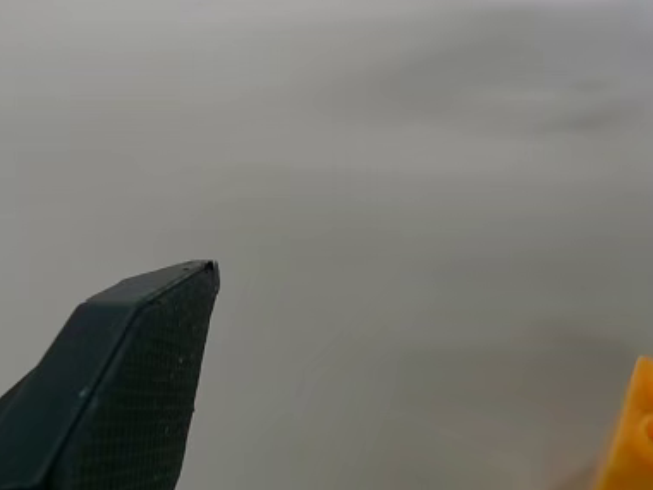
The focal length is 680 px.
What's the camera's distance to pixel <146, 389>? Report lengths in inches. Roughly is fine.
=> Its depth is about 3 in.
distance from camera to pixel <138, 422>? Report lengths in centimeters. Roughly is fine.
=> Its depth is about 7 cm.
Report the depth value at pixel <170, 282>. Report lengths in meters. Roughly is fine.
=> Estimated at 0.09 m.
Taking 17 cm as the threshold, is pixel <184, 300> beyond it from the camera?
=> No.
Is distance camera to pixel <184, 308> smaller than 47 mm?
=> No.
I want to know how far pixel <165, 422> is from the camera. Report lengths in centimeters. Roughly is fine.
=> About 8 cm.
